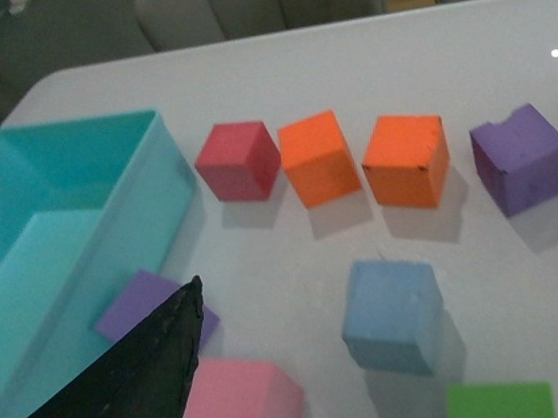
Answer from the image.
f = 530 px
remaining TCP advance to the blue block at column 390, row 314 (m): 0.189
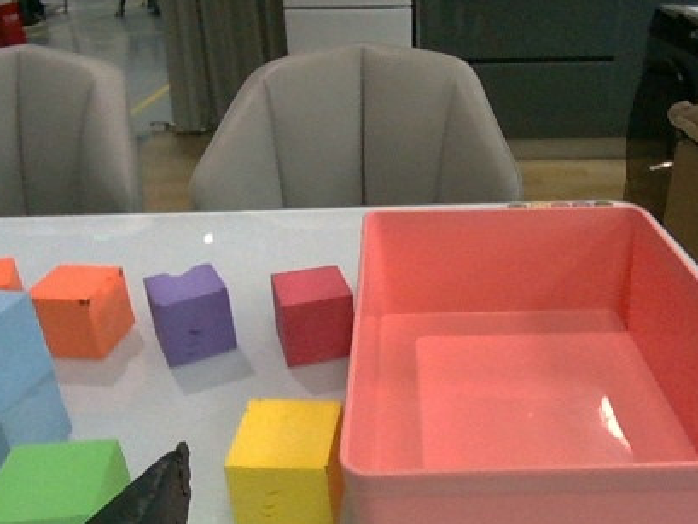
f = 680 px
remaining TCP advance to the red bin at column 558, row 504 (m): 0.161
